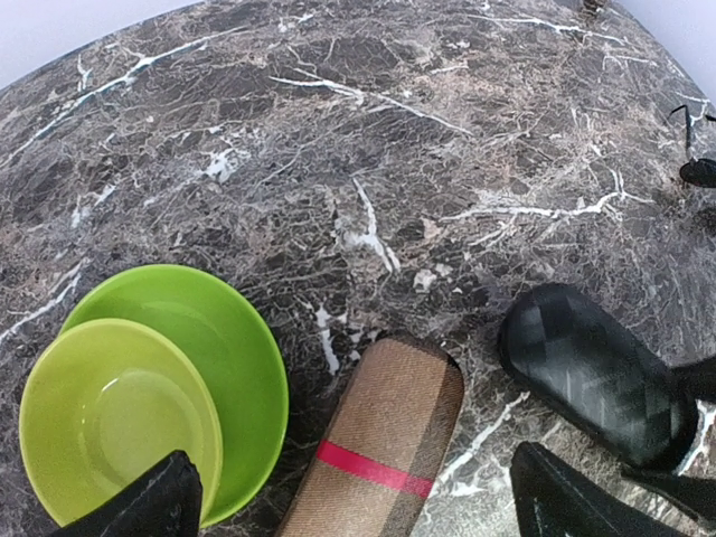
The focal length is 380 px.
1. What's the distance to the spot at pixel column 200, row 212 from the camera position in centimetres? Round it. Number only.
24
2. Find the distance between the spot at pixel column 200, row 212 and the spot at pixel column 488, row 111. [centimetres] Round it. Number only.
24
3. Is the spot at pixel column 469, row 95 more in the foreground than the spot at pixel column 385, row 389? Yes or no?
no
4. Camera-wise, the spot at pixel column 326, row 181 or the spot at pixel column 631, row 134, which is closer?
spot at pixel column 326, row 181
